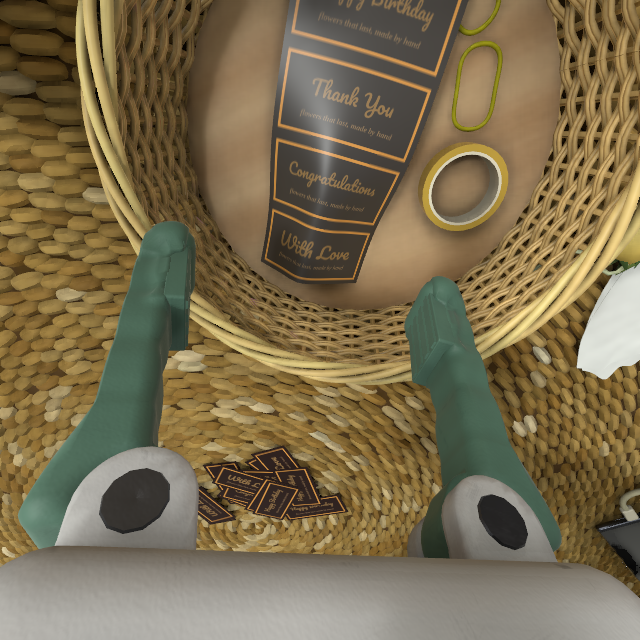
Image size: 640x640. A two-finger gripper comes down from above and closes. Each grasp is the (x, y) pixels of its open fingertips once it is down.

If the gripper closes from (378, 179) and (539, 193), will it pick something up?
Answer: No

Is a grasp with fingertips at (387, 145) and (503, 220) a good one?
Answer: No

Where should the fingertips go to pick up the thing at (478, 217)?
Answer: [[419, 235], [506, 127]]

